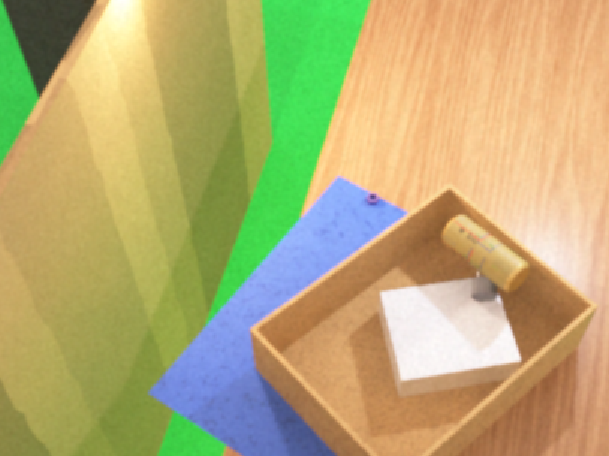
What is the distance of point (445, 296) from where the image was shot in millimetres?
1344

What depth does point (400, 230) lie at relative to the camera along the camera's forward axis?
4.491ft

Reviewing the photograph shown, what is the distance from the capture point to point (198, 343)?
54.16 inches

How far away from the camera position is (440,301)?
1.340m

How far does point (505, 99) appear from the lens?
1.669 m

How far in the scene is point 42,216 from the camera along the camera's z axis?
49.87 inches

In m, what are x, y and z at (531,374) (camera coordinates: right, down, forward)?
(0.325, 0.209, 1.251)

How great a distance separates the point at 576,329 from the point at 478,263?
0.171m

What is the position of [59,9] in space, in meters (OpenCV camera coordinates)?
(-0.596, -0.531, 2.249)

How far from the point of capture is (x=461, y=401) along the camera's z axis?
4.272ft

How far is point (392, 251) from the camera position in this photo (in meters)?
1.401

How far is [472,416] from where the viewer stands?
3.815ft

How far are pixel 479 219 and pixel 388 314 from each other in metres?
0.210

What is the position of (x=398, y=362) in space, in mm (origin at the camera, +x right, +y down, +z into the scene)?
(137, 195, 1280)
